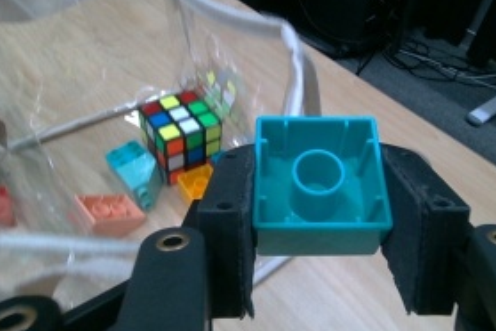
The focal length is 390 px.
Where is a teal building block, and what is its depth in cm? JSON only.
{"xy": [130, 161], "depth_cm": 34.1}
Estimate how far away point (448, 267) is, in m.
0.072
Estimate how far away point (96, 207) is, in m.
0.300
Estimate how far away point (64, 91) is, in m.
0.431
